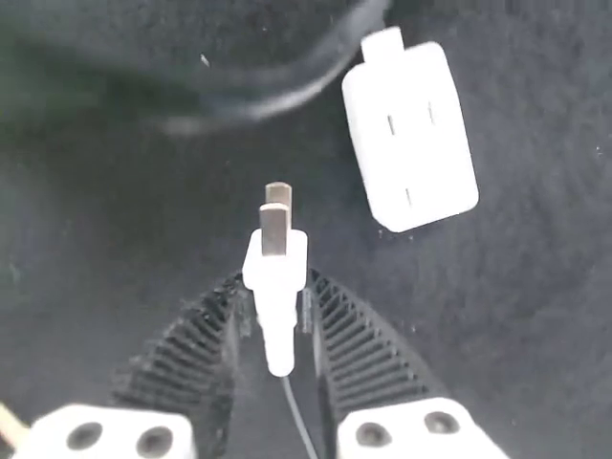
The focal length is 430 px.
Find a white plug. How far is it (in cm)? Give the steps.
Location: (406, 128)
Opposite edges: (381, 30), (432, 221)
Size in pixels = sqrt((432 - 381)**2 + (221 - 30)**2) = 198 px
Actual size ~ 5.5 cm
Depth = focal length * actual size / size in pixels = 430 * 5.5 / 198 = 11.9 cm
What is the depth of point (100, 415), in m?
0.07
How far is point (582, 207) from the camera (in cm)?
15.3
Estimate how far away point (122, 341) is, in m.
0.15
